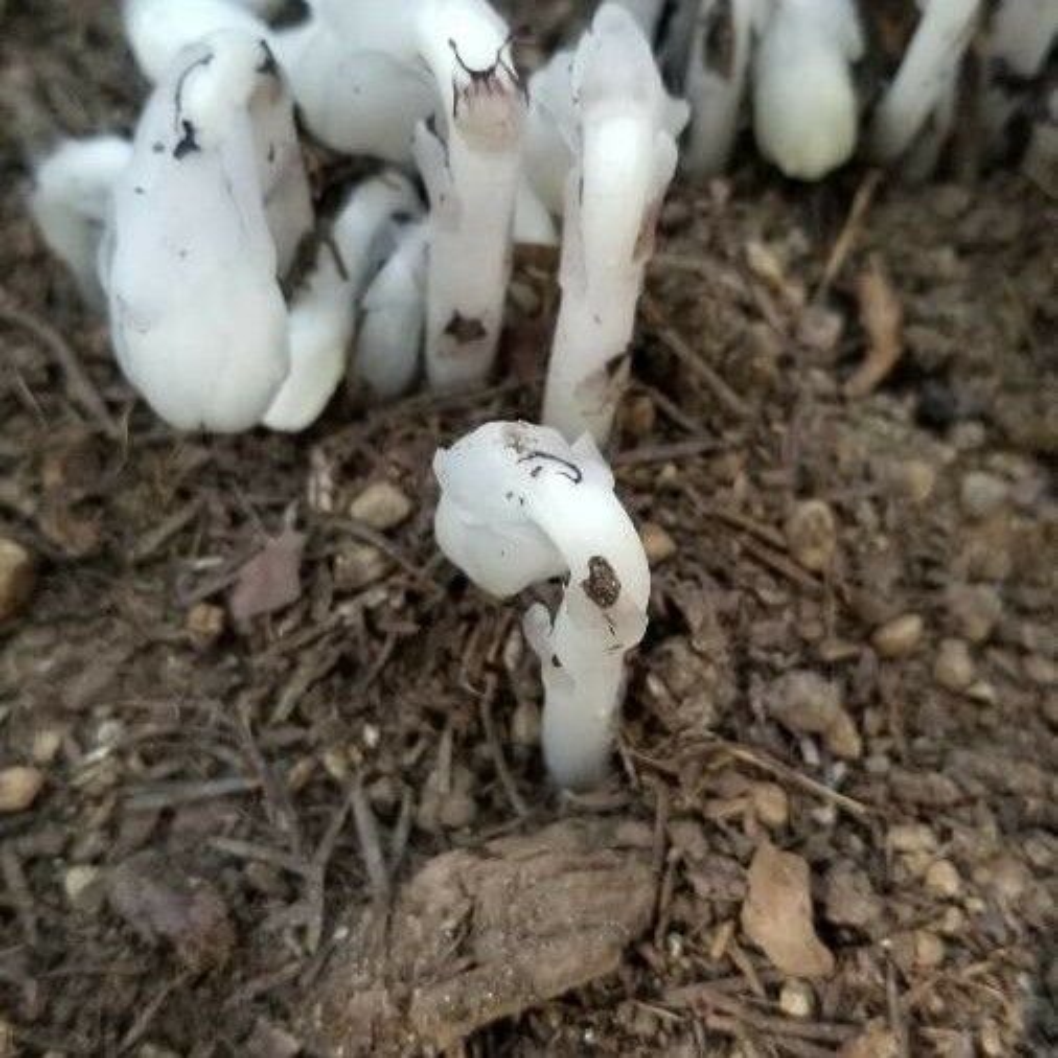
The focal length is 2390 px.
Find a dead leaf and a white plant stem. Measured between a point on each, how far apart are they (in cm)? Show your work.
Dead leaf: pixel (785, 914), depth: about 21.5 cm
White plant stem: pixel (536, 540), depth: about 20.3 cm
Offset across the image: about 4.1 cm
Depth offset = 21.5 - 20.3 = 1.2 cm
Total distance = sqrt(offset across the image^2 + depth offset^2) = sqrt(4.1^2 + 1.2^2) = 4.3 cm
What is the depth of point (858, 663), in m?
0.234
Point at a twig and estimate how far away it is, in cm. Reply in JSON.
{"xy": [789, 776], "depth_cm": 22.4}
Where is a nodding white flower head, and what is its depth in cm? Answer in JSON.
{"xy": [208, 237], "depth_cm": 21.4}
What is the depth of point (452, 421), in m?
0.243
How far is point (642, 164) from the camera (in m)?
0.208
